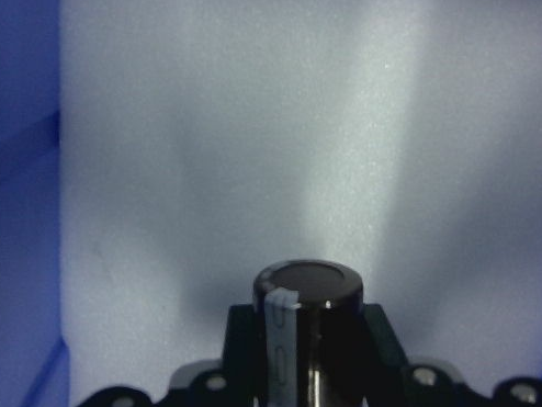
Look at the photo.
To point right at the capacitor at (308,287), the image-frame shift for the gripper is up.
The distance between the lens and the capacitor at (308,287) is 13.5 centimetres.
